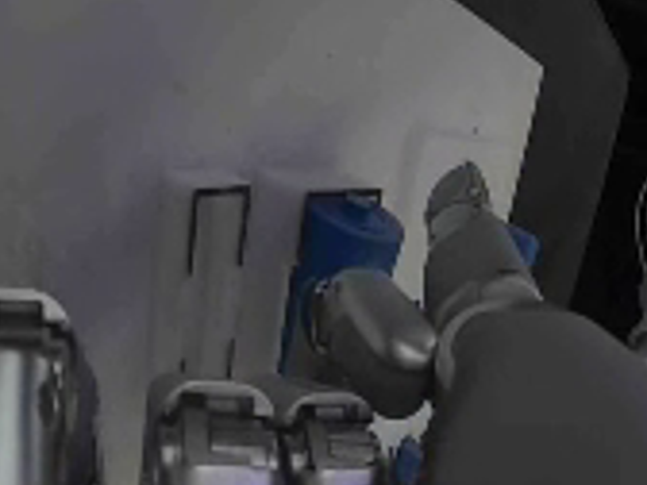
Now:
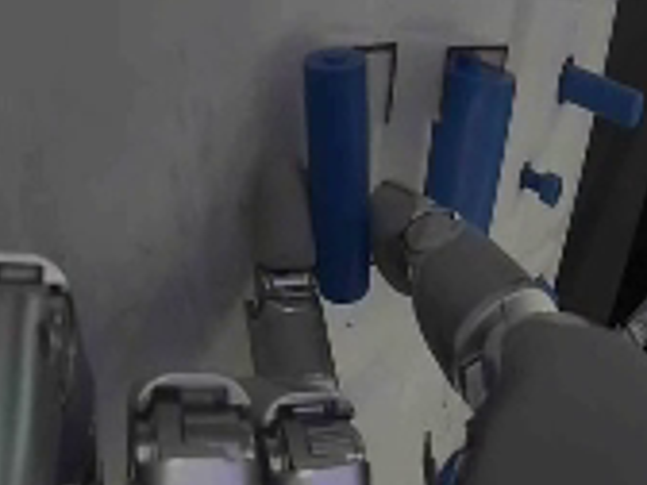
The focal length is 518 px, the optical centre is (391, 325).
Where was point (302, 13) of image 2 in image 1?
[152, 146]
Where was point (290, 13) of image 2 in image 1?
[139, 145]
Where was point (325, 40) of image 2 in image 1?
[178, 175]
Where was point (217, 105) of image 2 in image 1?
[54, 234]
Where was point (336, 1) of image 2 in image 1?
[193, 136]
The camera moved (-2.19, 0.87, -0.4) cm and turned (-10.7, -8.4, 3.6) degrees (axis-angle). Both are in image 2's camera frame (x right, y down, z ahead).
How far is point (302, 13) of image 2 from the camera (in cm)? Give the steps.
In image 1: (152, 146)
Lens distortion: too large to triangulate
Depth ≈ 11.8 cm
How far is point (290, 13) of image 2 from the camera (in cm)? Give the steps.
In image 1: (139, 145)
Lens distortion: too large to triangulate
Depth ≈ 11.6 cm
